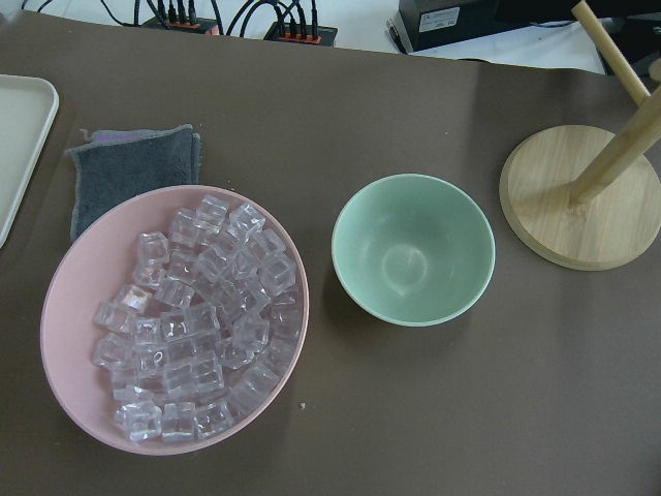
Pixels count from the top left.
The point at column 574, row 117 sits 19.5 in from the camera.
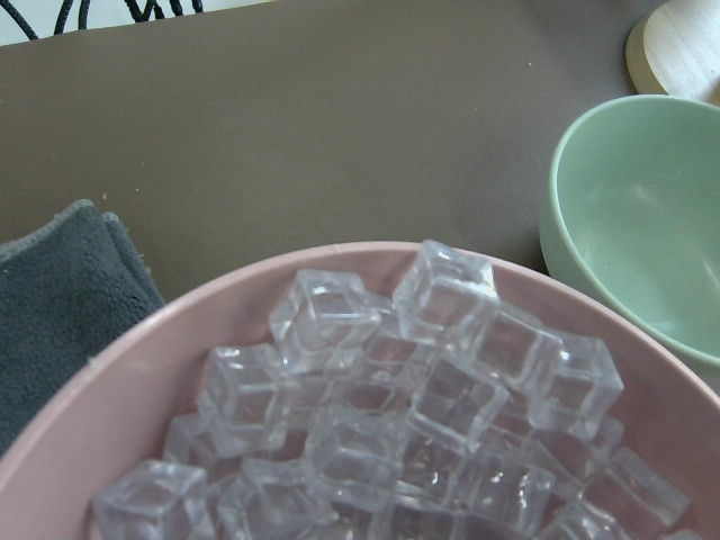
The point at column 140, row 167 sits 10.6 in from the camera.
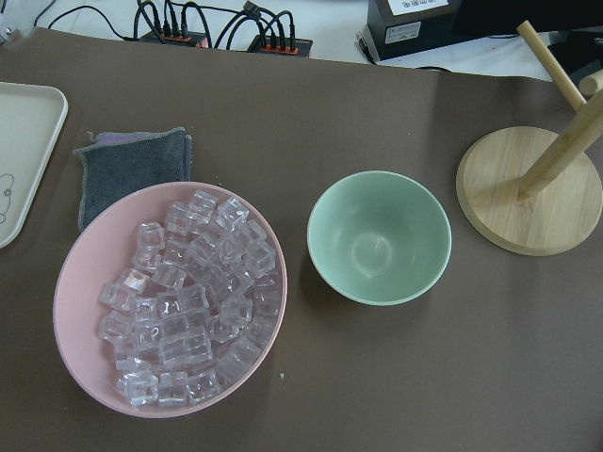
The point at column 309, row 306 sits 17.7 in from the camera.
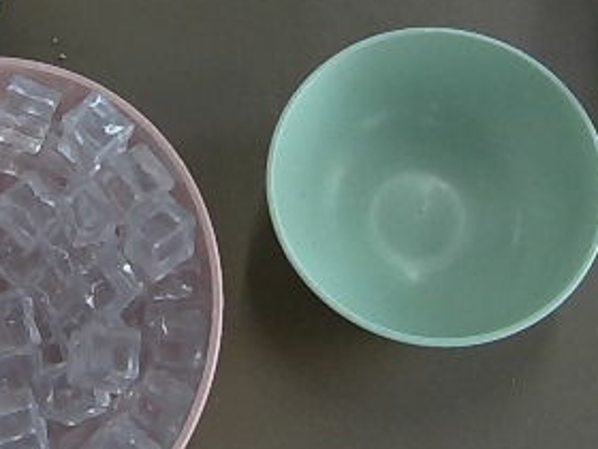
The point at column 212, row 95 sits 18.8 in from the camera.
